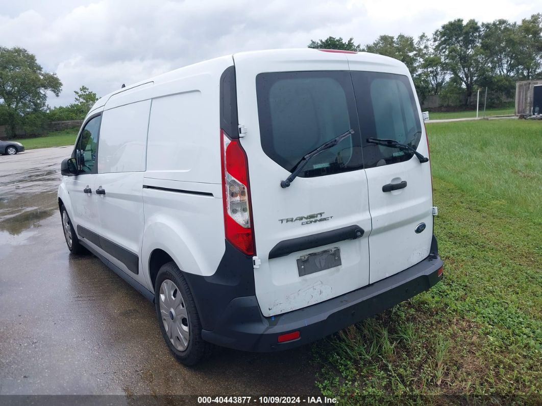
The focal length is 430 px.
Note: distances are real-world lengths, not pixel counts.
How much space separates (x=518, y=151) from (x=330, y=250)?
10.6m

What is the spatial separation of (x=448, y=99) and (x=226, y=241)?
59521mm

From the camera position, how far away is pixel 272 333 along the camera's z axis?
2.55m

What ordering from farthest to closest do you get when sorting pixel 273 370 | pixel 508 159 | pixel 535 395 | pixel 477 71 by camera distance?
pixel 477 71 → pixel 508 159 → pixel 273 370 → pixel 535 395

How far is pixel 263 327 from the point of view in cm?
258

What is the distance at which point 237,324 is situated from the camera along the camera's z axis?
262 centimetres

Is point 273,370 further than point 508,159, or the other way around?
point 508,159

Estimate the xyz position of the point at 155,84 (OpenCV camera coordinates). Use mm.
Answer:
(-913, -944, 3391)

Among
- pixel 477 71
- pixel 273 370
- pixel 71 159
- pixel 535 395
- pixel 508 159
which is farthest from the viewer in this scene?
pixel 477 71

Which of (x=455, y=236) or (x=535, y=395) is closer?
(x=535, y=395)

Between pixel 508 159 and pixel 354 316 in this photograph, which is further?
pixel 508 159

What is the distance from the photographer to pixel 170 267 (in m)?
3.08

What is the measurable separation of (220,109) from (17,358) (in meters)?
2.65

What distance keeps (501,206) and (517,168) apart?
10.7ft

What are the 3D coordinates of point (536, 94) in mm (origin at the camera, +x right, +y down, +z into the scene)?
(17090, -6961, 27484)

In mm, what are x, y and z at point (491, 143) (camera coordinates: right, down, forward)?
(6644, -1797, 12859)

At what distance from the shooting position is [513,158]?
10.4 m

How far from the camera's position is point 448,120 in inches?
1247

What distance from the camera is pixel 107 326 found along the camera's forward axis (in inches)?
154

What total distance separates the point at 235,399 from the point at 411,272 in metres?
1.57

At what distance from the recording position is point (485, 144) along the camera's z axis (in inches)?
504

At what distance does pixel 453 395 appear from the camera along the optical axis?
2699mm

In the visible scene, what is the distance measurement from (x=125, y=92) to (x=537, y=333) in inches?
158
